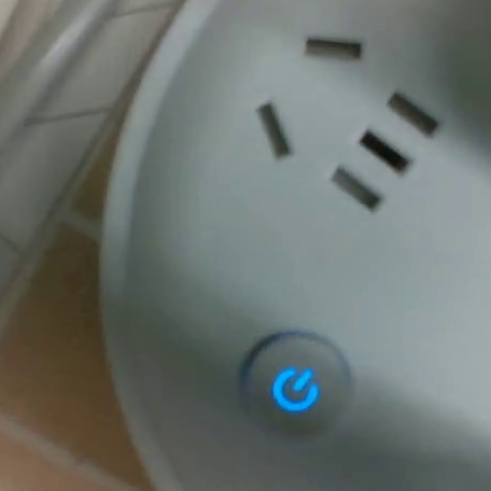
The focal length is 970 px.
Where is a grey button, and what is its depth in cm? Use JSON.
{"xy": [296, 376], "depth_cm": 14.5}
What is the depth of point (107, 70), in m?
0.166
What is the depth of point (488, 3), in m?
0.135
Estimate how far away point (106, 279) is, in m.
0.147
